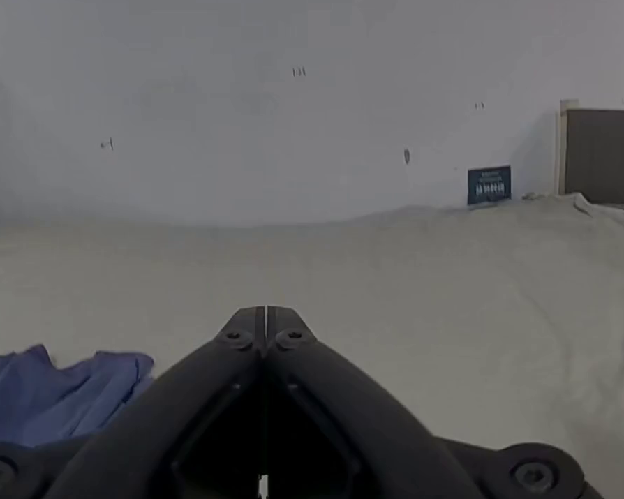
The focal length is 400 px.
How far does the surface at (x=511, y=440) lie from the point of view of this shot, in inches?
About 15.1 inches

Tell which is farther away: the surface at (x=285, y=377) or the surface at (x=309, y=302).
The surface at (x=309, y=302)

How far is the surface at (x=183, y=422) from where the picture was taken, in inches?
About 2.8 inches

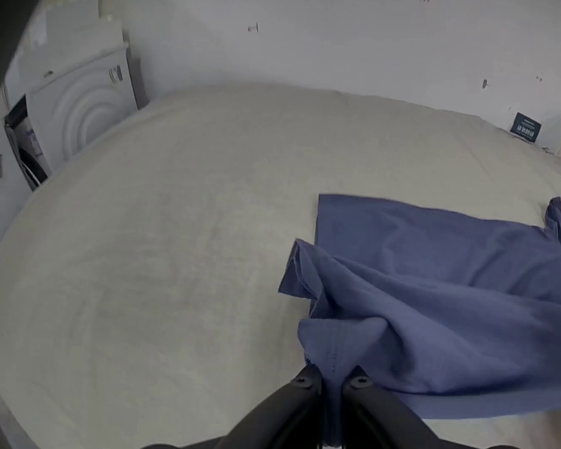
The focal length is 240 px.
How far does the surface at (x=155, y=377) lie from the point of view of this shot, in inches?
About 6.9 inches

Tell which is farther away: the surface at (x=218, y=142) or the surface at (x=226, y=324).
The surface at (x=218, y=142)

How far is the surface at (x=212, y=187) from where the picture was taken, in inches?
About 14.2 inches

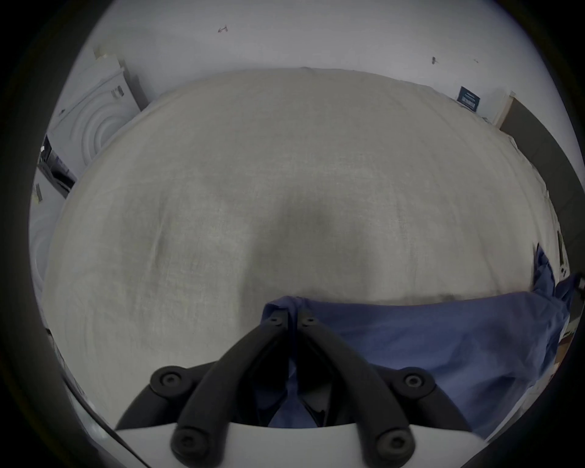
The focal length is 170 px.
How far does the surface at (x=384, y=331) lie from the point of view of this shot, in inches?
About 3.9 inches

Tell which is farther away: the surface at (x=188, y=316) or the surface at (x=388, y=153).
The surface at (x=388, y=153)

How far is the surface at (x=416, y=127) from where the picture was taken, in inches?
About 8.4 inches

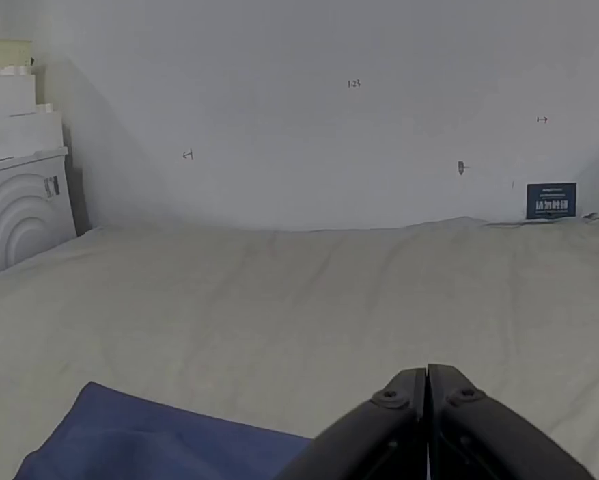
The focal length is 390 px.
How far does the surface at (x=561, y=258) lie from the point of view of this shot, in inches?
About 28.7 inches

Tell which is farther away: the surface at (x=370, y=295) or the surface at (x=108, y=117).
The surface at (x=108, y=117)

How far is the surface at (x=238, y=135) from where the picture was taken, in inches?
About 52.9 inches

